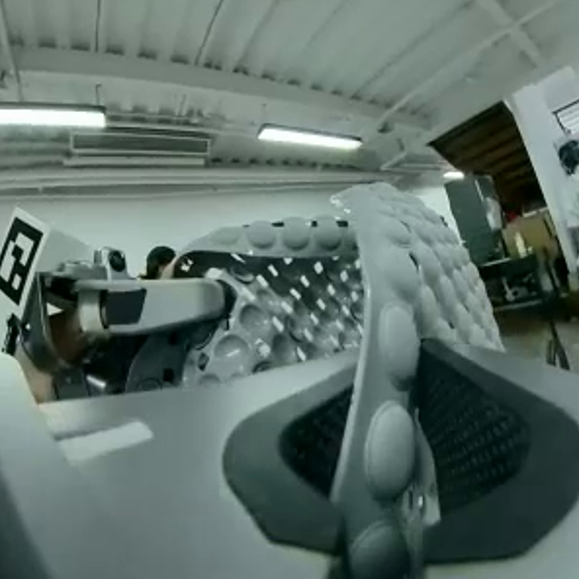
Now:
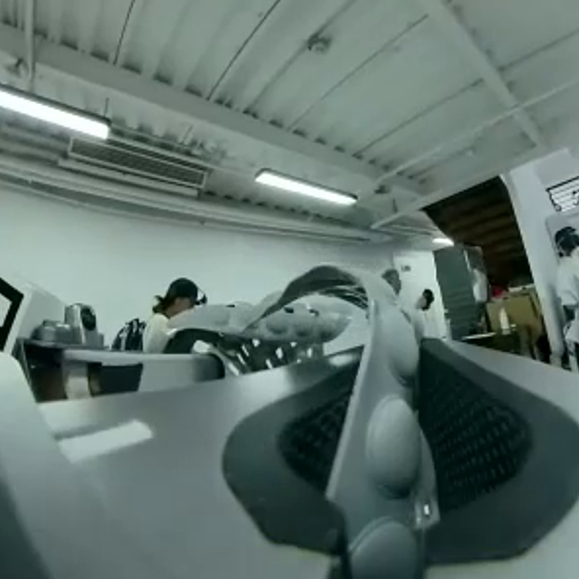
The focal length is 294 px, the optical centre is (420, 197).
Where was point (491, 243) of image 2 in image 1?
[502, 170]
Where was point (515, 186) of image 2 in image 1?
[520, 111]
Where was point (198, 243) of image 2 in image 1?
[215, 210]
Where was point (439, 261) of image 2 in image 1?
[451, 194]
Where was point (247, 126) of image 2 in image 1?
[240, 84]
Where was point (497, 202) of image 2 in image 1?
[504, 127]
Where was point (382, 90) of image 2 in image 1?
[370, 25]
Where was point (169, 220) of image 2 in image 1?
[182, 193]
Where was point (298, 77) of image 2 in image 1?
[281, 25]
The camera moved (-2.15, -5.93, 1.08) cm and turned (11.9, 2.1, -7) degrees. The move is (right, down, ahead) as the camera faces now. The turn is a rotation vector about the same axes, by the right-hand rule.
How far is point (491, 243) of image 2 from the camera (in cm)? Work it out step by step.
In image 1: (502, 170)
Lens distortion: small
With the camera's turn undone = (502, 170) rotated by (-11.9, -2.1, 7) degrees = (490, 241)
Disparity in y = 241 - 243 = -2 px, too small to triangulate
Depth by eye ~ 451.5 cm
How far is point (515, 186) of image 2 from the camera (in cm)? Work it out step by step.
In image 1: (520, 111)
Lens distortion: small
With the camera's turn undone = (520, 111) rotated by (-11.9, -2.1, 7) degrees = (511, 186)
Disparity in x = 511 - 515 = -4 px, too small to triangulate
Depth by eye ~ 354.7 cm
